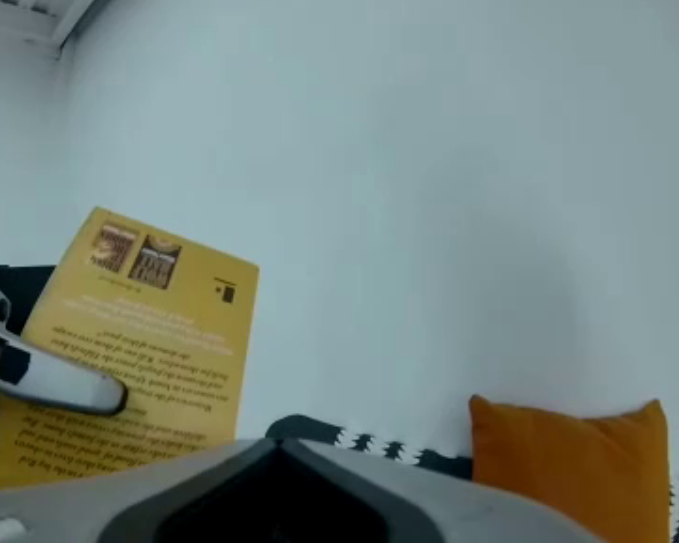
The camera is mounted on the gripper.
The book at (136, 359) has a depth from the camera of 16 cm.
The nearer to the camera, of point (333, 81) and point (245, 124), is point (333, 81).
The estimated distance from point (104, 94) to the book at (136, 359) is 158 cm.
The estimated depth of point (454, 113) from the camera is 50 cm.
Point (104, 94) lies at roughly 98 cm from the camera.
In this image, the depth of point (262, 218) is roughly 67 cm.
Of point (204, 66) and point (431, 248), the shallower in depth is point (431, 248).
